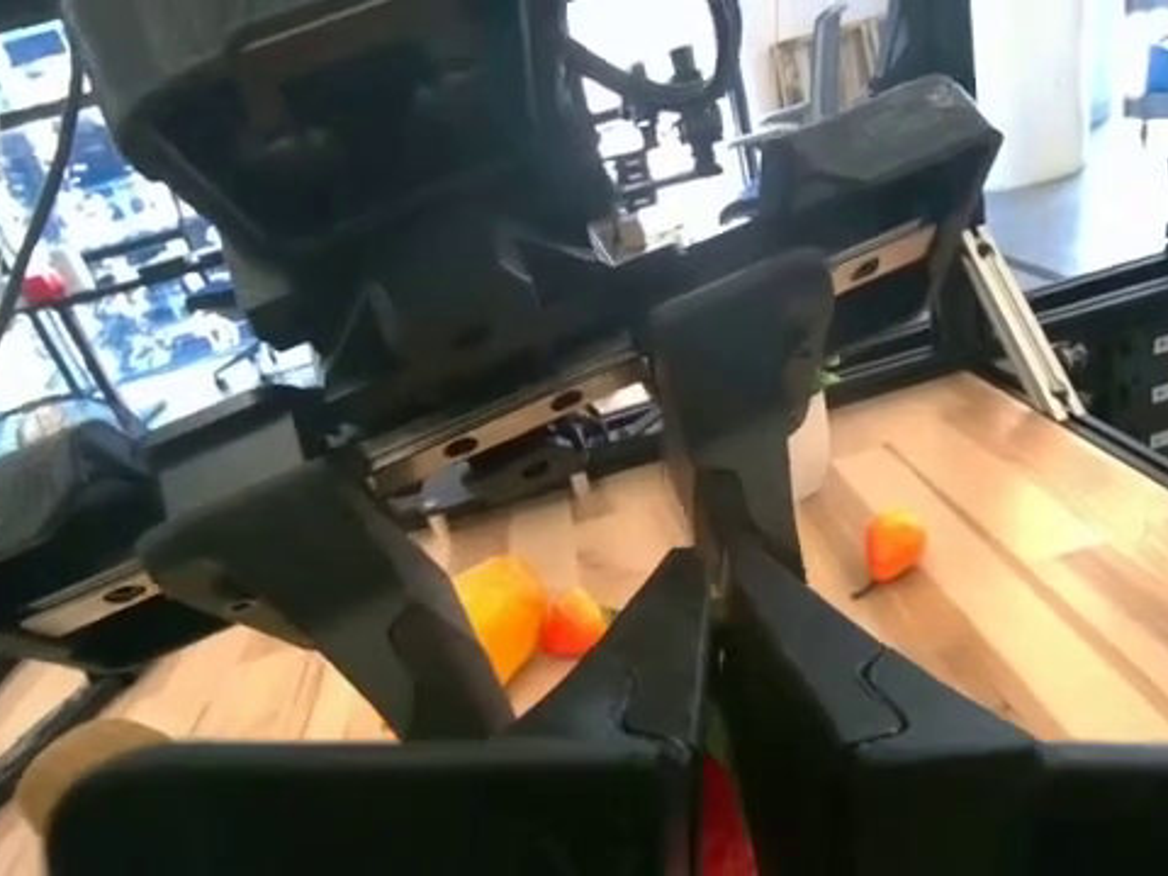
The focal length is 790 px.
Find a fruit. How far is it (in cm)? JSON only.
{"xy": [577, 619], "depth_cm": 40.0}
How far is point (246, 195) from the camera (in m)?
0.100
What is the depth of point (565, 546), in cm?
51.0
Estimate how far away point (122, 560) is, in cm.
12.0
